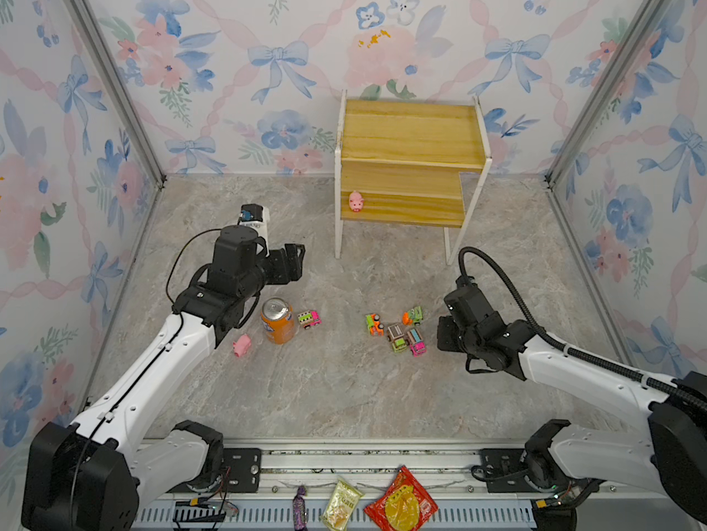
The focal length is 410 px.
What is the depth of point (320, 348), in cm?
90.9
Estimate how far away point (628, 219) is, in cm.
96.7
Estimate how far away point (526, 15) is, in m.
0.903
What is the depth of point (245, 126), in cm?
113.6
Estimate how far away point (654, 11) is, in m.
0.861
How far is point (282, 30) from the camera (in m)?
0.930
